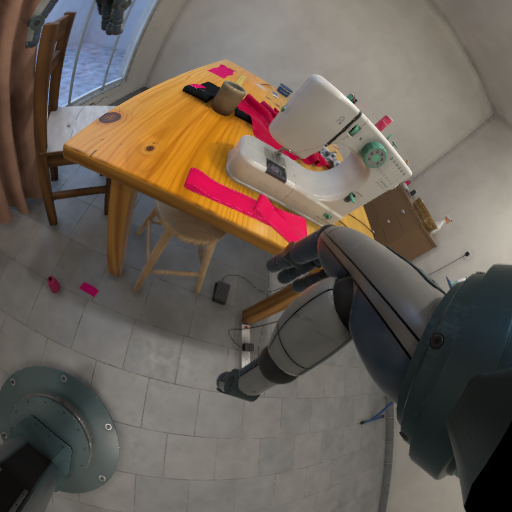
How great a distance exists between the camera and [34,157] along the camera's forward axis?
548mm

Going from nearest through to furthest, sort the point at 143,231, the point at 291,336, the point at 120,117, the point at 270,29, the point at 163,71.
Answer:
the point at 291,336 → the point at 120,117 → the point at 143,231 → the point at 270,29 → the point at 163,71

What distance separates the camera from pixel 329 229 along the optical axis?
11.7 centimetres

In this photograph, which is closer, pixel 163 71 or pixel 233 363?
pixel 233 363

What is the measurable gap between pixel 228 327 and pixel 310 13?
239.7 cm

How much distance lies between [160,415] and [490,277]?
1039mm

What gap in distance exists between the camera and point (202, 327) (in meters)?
1.02

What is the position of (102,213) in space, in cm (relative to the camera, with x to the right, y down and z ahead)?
(-80.4, -22.3, 96.2)

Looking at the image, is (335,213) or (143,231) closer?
(335,213)

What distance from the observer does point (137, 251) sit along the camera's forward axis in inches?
39.35

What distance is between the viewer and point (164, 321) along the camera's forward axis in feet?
3.03

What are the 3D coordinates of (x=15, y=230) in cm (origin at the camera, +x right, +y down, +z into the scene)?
(-116.1, -12.3, 61.7)

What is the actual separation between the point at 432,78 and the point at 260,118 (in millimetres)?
2129

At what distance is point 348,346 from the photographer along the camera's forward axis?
5.065 feet

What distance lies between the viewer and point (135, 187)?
0.31m

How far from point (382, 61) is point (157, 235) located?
2.31m

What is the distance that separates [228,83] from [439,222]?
2098 mm

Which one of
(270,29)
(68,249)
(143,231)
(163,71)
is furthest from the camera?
(163,71)

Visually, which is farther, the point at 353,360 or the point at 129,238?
the point at 353,360

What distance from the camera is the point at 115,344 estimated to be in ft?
2.45

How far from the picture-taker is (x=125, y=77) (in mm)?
1159

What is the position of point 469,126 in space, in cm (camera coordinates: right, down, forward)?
(242.2, -146.9, 137.2)

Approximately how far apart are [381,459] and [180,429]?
5.907ft
